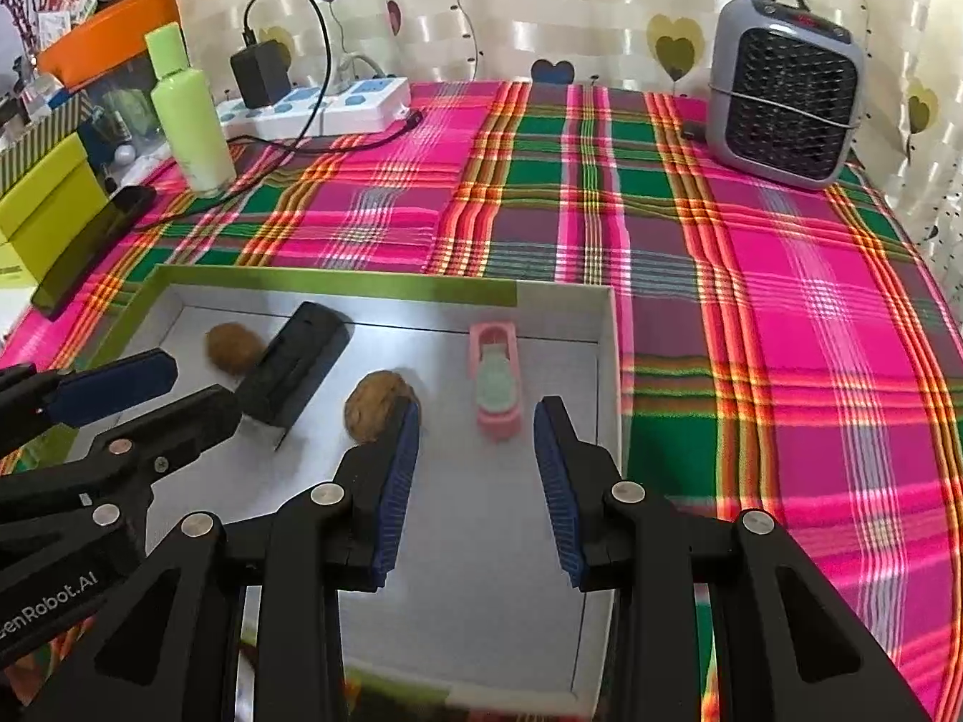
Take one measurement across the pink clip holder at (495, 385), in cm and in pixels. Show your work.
Physical size ≈ 1.7 cm
Opposite edges: (473, 384), (520, 379)
Apparent size = sqrt((520 - 473)^2 + (384 - 379)^2) = 47 px
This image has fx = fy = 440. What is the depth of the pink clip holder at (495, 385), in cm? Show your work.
Distance from the camera = focal length * physical size / apparent size = 440 * 1.7 / 47 = 15.9 cm
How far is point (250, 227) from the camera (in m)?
0.279
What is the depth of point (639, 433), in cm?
15.8
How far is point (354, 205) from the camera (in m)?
0.278
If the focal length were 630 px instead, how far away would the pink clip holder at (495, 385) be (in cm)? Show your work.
Distance from the camera = focal length * physical size / apparent size = 630 * 1.7 / 47 = 22.8 cm
